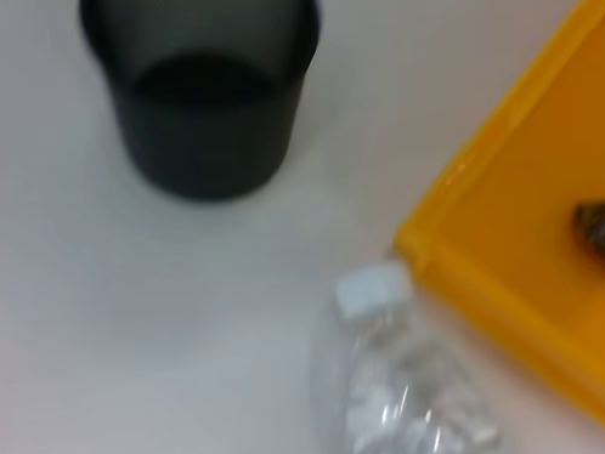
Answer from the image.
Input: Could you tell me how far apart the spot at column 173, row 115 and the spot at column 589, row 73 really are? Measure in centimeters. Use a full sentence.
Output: distance from the spot at column 173, row 115 to the spot at column 589, row 73 is roughly 24.5 centimeters
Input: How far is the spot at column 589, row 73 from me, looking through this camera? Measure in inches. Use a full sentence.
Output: The spot at column 589, row 73 has a depth from the camera of 15.2 inches.
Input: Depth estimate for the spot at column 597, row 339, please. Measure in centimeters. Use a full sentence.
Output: The distance from the camera to the spot at column 597, row 339 is 34.3 centimeters.
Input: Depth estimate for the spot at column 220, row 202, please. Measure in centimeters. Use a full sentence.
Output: Seen from the camera, the spot at column 220, row 202 lies at a depth of 34.0 centimeters.
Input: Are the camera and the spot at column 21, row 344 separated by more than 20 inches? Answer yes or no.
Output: no
